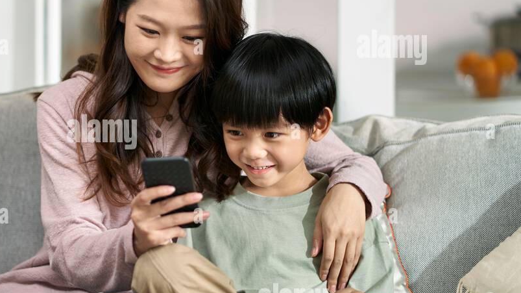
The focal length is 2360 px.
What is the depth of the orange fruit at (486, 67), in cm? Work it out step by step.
Edges: (470, 73), (499, 73)
True span ≈ 7.8 cm
Span in the image = 499 - 470 = 29 px
Depth = focal length × true span / span in the image = 2360 × 7.8 / 29 = 634.8 cm
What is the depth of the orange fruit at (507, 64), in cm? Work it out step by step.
Edges: (505, 49), (505, 76)
True span ≈ 7.5 cm
Span in the image = 76 - 49 = 27 px
Depth = focal length × true span / span in the image = 2360 × 7.5 / 27 = 655.6 cm
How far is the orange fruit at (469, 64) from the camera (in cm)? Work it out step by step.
Edges: (476, 52), (459, 73)
True span ≈ 7.3 cm
Span in the image = √((476 - 459)² + (73 - 52)²) = 27 px
Depth = focal length × true span / span in the image = 2360 × 7.3 / 27 = 638.1 cm
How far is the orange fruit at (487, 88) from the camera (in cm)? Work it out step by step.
Edges: (474, 89), (501, 88)
True span ≈ 7.3 cm
Span in the image = √((501 - 474)² + (89 - 88)²) = 27 px
Depth = focal length × true span / span in the image = 2360 × 7.3 / 27 = 638.1 cm
